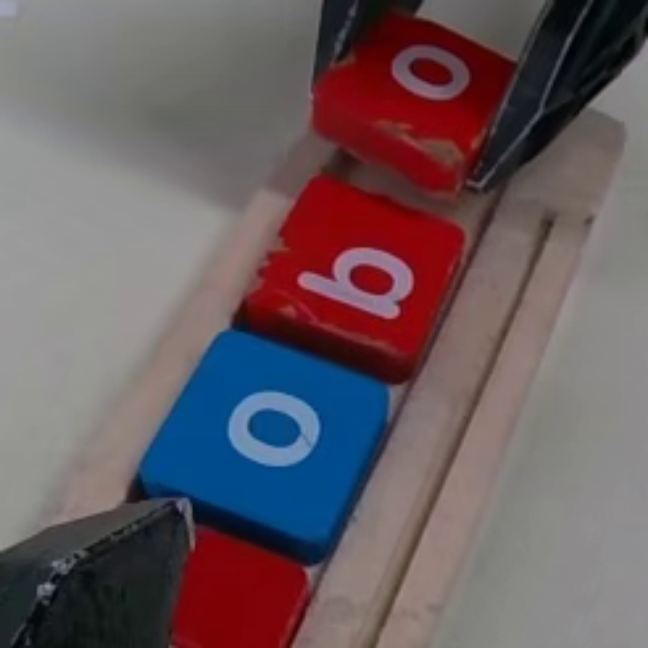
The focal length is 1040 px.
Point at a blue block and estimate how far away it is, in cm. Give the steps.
Pixel: (270, 443)
Edge pixels: (177, 401), (363, 482)
Span in pixels = √((363 − 177)² + (482 − 401)²) = 203 px
Physical span ≈ 3.2 cm
Distance from the camera = focal length × physical span ÷ span in pixels = 1040 × 3.2 ÷ 203 = 16.4 cm
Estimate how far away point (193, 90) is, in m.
0.211
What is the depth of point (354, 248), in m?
0.183
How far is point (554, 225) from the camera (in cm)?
20.3
